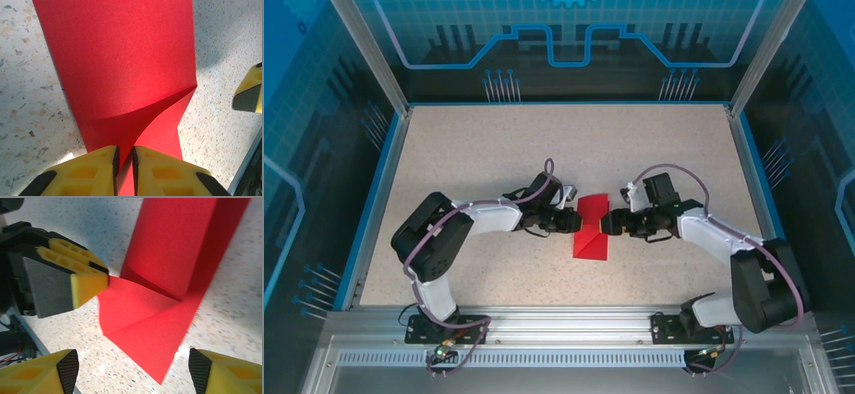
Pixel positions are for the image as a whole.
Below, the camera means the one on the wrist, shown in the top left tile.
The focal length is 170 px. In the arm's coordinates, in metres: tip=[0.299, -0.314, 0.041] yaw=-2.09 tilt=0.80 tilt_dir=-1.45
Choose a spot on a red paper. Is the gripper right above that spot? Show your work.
Red paper: at (123, 66)
Where the gripper would land: (100, 141)
Offset right in the image ≈ 0.019 m
Offset up in the image ≈ 0.052 m
Image right, in the arm's axes = (cos(yaw), sin(yaw)) = (cos(-2.09), sin(-2.09)) = (-0.496, -0.868)
Image up, in the arm's axes = (-sin(yaw), cos(yaw)) = (0.868, -0.496)
Move = offset right × image right + offset up × image up = 0.019 × (-0.496, -0.868) + 0.052 × (0.868, -0.496) = (0.036, -0.042) m
New position = tip + move = (0.299, -0.314) + (0.036, -0.042) = (0.335, -0.356) m
Length of the move = √(0.036² + (-0.042)²) = 0.055 m
Lined up (within 0.02 m)? 0.055 ≥ 0.02, so no
